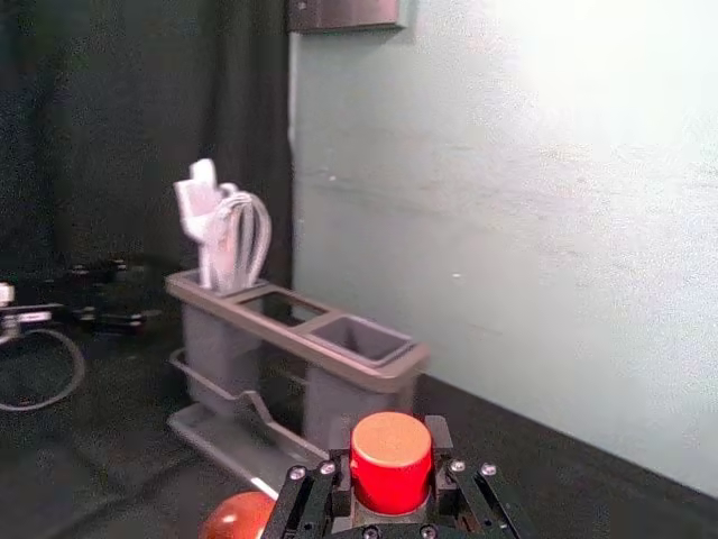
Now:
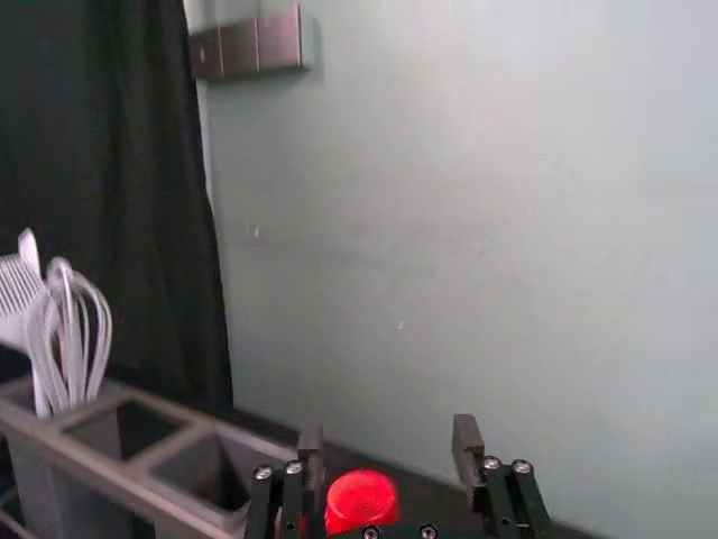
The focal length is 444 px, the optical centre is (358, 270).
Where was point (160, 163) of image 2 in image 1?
[254, 105]
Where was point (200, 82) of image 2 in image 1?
[294, 31]
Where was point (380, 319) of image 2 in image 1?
[437, 269]
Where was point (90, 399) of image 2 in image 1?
[247, 286]
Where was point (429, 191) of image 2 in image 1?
[500, 156]
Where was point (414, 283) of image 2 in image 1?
[474, 239]
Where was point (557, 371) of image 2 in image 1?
[595, 332]
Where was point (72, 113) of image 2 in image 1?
[186, 53]
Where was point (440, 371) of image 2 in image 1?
[486, 321]
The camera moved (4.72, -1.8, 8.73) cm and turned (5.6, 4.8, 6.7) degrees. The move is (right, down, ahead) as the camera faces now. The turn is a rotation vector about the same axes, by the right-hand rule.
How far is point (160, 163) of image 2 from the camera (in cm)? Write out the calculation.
Match in image 1: (254, 105)
Lens distortion: small
With the camera's turn undone = (254, 105) rotated by (-5.6, -4.8, -6.7) degrees = (202, 164)
Shift in x = 202 - 160 = 42 px
Pixels from centre = 202 - 358 = -156 px
Depth = (focal length · move right - pixels from centre · move ahead) / shift = (444 · 4.72 - (-156) · 8.73) / 42 = (2095.68 - (-1361.88)) / 42 = 3457.56 / 42 = 82.3 cm
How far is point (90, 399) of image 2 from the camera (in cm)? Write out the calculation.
Match in image 1: (247, 286)
Lens distortion: small
With the camera's turn undone = (247, 286) rotated by (-5.6, -4.8, -6.7) degrees = (211, 346)
Shift in x = 211 - 90 = 121 px
Pixels from centre = 211 - 358 = -147 px
Depth = (focal length · move right - pixels from centre · move ahead) / shift = (444 · 4.72 - (-147) · 8.73) / 121 = (2095.68 - (-1283.31)) / 121 = 3378.99 / 121 = 27.9 cm
